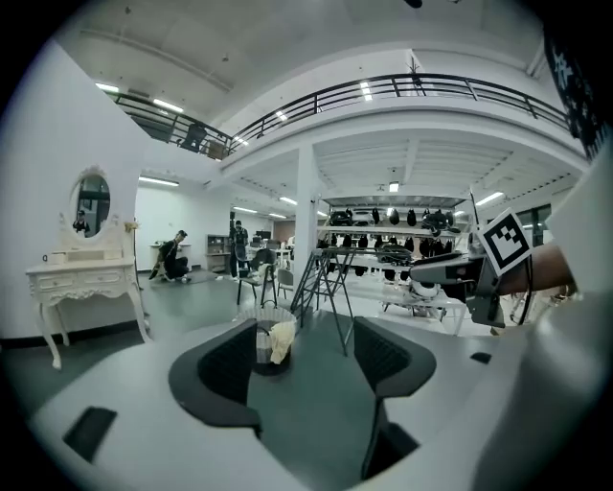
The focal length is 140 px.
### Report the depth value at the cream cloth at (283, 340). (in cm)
Roughly 78.2 centimetres

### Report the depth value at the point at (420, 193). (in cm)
Roughly 132.0 centimetres

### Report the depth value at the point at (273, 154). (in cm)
Roughly 217.7 centimetres

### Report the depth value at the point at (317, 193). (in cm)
Roughly 201.9 centimetres

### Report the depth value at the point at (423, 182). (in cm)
Roughly 280.5 centimetres

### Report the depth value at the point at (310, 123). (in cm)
Roughly 170.9 centimetres

